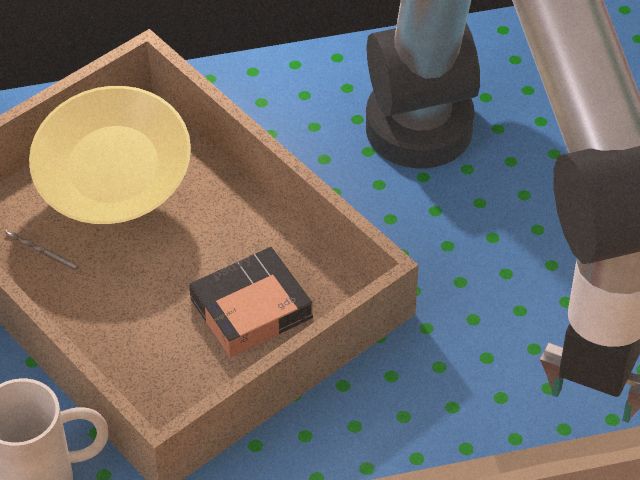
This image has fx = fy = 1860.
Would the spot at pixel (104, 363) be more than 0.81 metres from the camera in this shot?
Yep

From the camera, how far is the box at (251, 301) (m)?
Depth: 1.72 metres.

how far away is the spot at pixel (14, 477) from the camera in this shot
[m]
Approximately 1.56 metres.

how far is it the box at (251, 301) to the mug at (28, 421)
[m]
0.24 metres or so.

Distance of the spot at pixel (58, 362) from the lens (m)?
About 1.65 metres.

